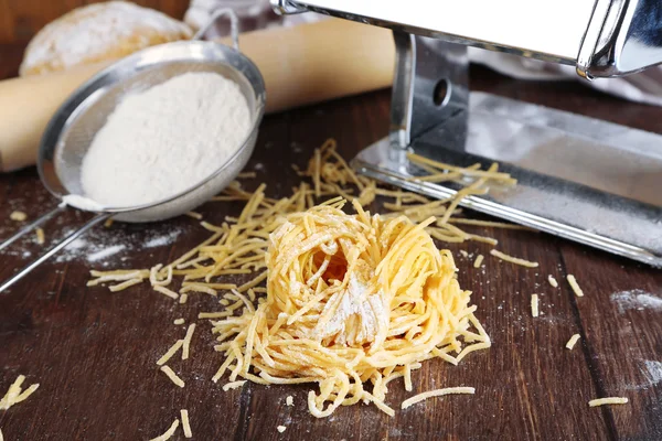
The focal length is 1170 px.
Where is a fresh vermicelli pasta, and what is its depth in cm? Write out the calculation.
Location: (350, 309)
Opposite edges: (220, 337), (458, 284)
Size in pixels = sqrt((458 - 220)**2 + (337 - 284)**2) = 244 px
Physical size ~ 11.3 cm
Depth = focal length * physical size / size in pixels = 1170 * 11.3 / 244 = 54.2 cm
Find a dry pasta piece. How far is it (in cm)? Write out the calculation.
Location: (436, 395)
Opposite edges: (401, 405), (472, 387)
Size in pixels = sqrt((472 - 401)**2 + (405 - 387)**2) = 73 px
Physical size ~ 3.3 cm
Depth = focal length * physical size / size in pixels = 1170 * 3.3 / 73 = 52.9 cm
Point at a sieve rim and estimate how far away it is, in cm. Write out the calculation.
Location: (121, 75)
Opposite edges: (38, 157), (256, 66)
Size in pixels = sqrt((256 - 38)**2 + (157 - 66)**2) = 236 px
Physical size ~ 13.8 cm
Depth = focal length * physical size / size in pixels = 1170 * 13.8 / 236 = 68.4 cm
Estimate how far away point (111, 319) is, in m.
0.58
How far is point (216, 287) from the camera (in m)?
0.59
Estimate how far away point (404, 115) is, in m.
0.68
